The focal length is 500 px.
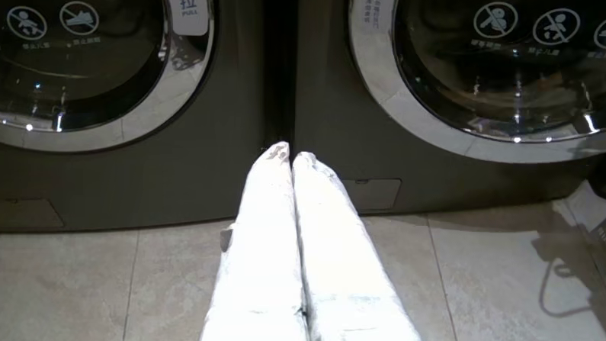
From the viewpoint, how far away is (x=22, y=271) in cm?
106.2

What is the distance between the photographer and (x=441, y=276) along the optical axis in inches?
42.19

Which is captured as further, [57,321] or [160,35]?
[57,321]

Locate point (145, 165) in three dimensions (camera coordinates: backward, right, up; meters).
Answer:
(-0.952, -0.309, 0.010)

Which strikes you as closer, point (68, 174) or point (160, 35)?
point (160, 35)

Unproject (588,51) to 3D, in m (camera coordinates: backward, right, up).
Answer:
(-0.857, 0.451, 0.188)

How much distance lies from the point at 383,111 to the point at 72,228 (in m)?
0.74

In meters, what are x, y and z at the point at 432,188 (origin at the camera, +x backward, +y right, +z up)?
(-1.086, 0.270, -0.039)

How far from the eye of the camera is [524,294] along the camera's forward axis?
3.462 ft

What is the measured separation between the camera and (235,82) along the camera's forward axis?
0.83 m

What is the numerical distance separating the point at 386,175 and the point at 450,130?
167 millimetres

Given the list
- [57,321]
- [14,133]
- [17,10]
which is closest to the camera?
[17,10]

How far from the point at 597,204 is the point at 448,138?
0.49 meters

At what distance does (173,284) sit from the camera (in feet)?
3.44

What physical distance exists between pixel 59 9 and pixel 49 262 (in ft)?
2.08

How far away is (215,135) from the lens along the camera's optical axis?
36.15 inches

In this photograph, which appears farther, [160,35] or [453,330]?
[453,330]

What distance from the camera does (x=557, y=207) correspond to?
118.6cm

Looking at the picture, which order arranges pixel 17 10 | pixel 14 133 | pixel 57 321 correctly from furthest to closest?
1. pixel 57 321
2. pixel 14 133
3. pixel 17 10

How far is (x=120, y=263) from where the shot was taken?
1.07 metres

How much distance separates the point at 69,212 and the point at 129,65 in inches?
17.50

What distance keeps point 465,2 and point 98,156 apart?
2.205 ft

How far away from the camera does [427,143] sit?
0.97 m
